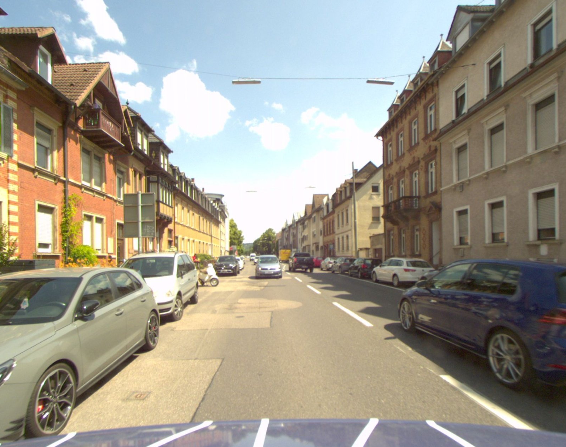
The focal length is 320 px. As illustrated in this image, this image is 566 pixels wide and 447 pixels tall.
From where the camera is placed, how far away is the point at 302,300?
37.6 feet

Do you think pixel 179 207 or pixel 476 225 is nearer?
pixel 476 225

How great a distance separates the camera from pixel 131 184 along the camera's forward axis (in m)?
20.8

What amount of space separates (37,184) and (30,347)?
12.4 metres

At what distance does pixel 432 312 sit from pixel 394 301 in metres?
6.34

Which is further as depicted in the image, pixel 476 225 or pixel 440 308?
pixel 476 225

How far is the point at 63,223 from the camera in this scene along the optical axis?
44.3 feet

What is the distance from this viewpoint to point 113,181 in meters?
18.3

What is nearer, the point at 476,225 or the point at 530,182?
the point at 530,182

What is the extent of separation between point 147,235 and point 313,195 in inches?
2008

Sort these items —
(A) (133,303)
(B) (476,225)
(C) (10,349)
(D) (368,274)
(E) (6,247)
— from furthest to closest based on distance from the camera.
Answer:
(D) (368,274)
(B) (476,225)
(E) (6,247)
(A) (133,303)
(C) (10,349)

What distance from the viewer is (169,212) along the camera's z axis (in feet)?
84.2

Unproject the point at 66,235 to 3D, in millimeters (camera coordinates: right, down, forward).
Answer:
(-9449, 523, 13516)

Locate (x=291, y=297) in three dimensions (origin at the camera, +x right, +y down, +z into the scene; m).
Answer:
(0.29, 2.88, 12.28)

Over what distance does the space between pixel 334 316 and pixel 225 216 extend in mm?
63163

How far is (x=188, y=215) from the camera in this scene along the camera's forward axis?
3543 centimetres

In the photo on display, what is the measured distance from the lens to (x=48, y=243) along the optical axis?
12747mm

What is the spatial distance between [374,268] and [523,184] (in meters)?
7.73

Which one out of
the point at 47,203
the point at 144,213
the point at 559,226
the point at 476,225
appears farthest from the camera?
the point at 476,225

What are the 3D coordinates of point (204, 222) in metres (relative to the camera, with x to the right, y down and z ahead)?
(-11.08, -0.06, 44.37)

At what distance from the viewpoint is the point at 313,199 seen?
64265 millimetres

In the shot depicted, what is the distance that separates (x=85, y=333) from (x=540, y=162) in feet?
49.8

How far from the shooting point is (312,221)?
69895mm
